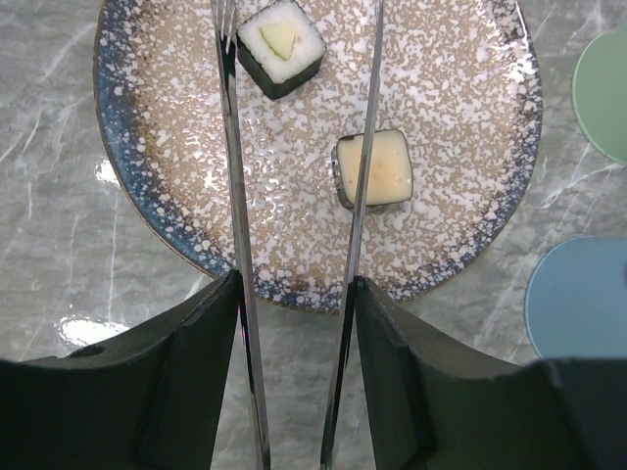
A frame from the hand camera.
distance from camera to pixel (392, 221) = 9.6 inches
distance from camera to pixel (608, 59) = 10.0 inches
distance from camera to pixel (606, 454) = 1.1 inches
distance from camera to pixel (476, 367) = 2.5 inches
distance from camera to pixel (394, 261) = 9.5 inches
distance from camera to pixel (257, 172) = 9.1 inches
real distance pixel (394, 261) to pixel (392, 221) = 1.0 inches
